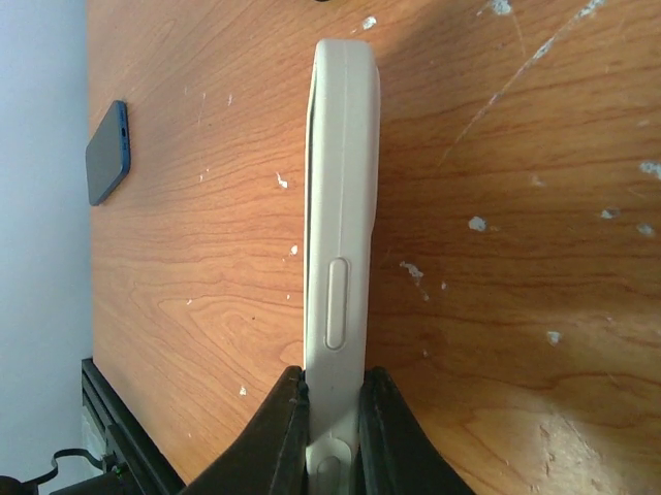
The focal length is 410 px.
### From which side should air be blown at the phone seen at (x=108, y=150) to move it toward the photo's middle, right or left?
Left

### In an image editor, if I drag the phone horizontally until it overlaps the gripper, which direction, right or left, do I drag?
Right

